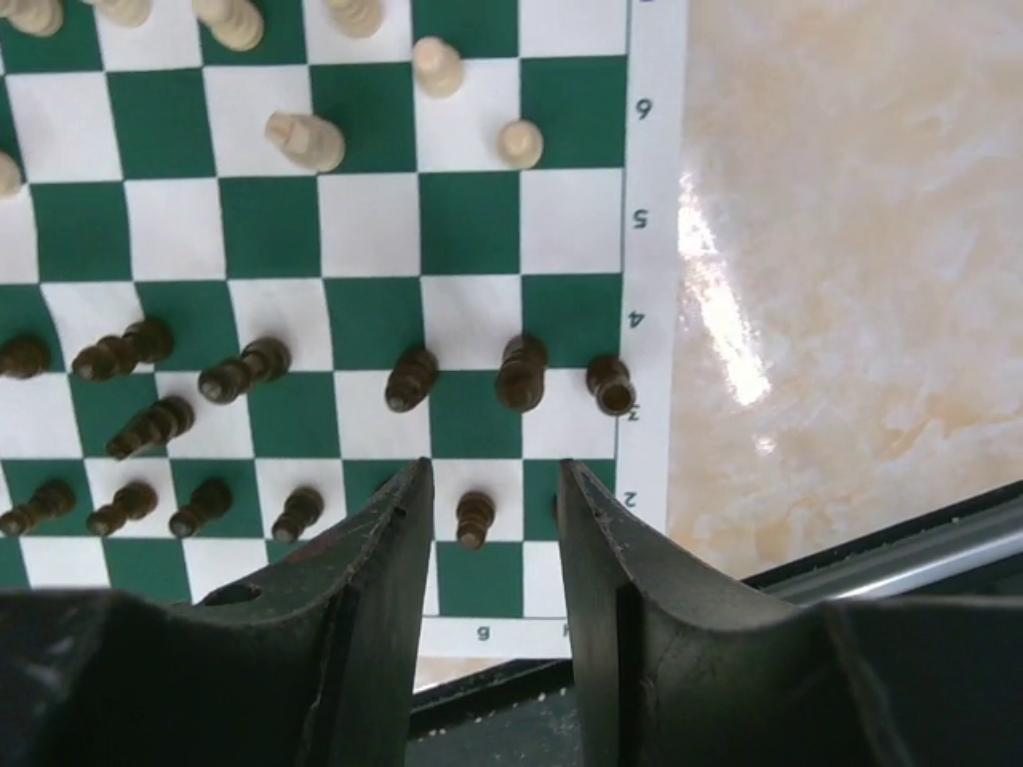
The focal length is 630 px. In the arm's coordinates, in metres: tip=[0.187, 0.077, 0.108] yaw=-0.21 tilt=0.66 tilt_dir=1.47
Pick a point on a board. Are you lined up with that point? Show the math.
Board: at (157, 208)
Going straight down, the gripper lands at: (510, 420)
Error right in the image ~ -0.136 m
Error up in the image ~ 0.066 m
Image right, in the arm's axes = (cos(yaw), sin(yaw)) = (cos(-0.21), sin(-0.21)) = (0.978, -0.208)
Image up, in the arm's axes = (-sin(yaw), cos(yaw)) = (0.208, 0.978)
Move = error right * image right + error up * image up = -0.136 * (0.978, -0.208) + 0.066 * (0.208, 0.978) = (-0.119, 0.093) m
New position = tip + move = (0.187, 0.077) + (-0.119, 0.093) = (0.068, 0.170) m
Length of the move = sqrt((-0.119)**2 + 0.093**2) = 0.151 m
Lined up (within 0.02 m)? 0.151 >= 0.02, so no
